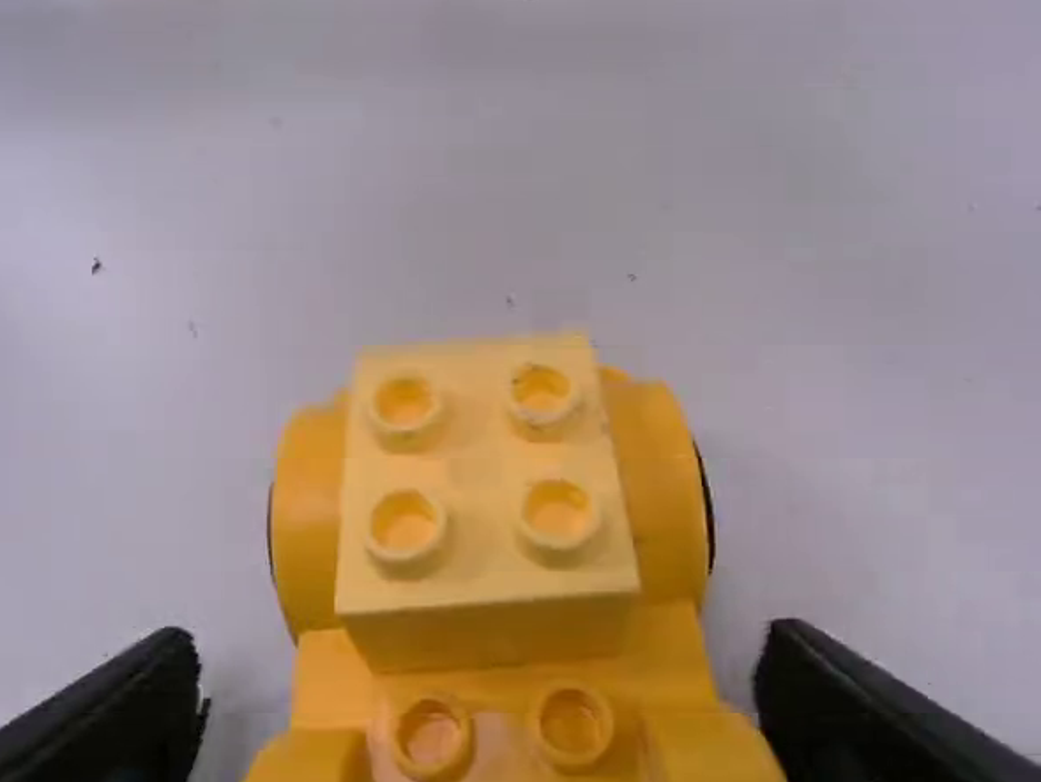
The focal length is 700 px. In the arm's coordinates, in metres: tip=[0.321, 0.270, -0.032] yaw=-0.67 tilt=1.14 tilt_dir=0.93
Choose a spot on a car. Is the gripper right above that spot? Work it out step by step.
Car: pixel (502, 756)
Spot straight below the gripper: (482, 664)
Gap right in the image ~ 0.003 m
Gap up in the image ~ -0.014 m
Image right, in the arm's axes = (cos(yaw), sin(yaw)) = (cos(-0.67), sin(-0.67)) = (0.784, -0.621)
Image up, in the arm's axes = (-sin(yaw), cos(yaw)) = (0.621, 0.784)
Move = gap right * image right + gap up * image up = 0.003 * (0.784, -0.621) + (-0.014) * (0.621, 0.784) = (-0.006, -0.013) m
Goal = tip + move = (0.321, 0.270) + (-0.006, -0.013) = (0.315, 0.257) m
Distance to move = sqrt((-0.006)**2 + (-0.013)**2) = 0.014 m
Lined up (within 0.02 m)? 0.014 < 0.02, so yes
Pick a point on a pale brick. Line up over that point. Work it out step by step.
Pale brick: pixel (488, 482)
Spot straight below the gripper: (482, 664)
Gap right in the image ~ 0.003 m
Gap up in the image ~ 0.012 m
Image right, in the arm's axes = (cos(yaw), sin(yaw)) = (cos(-0.67), sin(-0.67)) = (0.784, -0.621)
Image up, in the arm's axes = (-sin(yaw), cos(yaw)) = (0.621, 0.784)
Move = gap right * image right + gap up * image up = 0.003 * (0.784, -0.621) + 0.012 * (0.621, 0.784) = (0.010, 0.008) m
Goal = tip + move = (0.321, 0.270) + (0.010, 0.008) = (0.331, 0.278) m
Distance to move = sqrt(0.010**2 + 0.008**2) = 0.013 m
Lined up before the move (within 0.02 m)? 0.013 < 0.02, so yes
